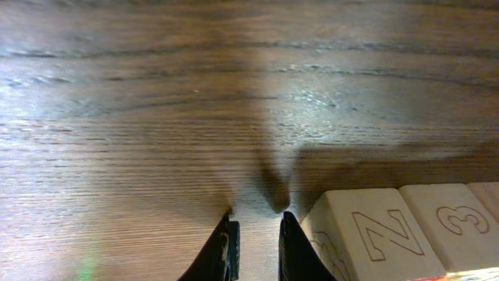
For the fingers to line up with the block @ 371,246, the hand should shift 4 cm right.
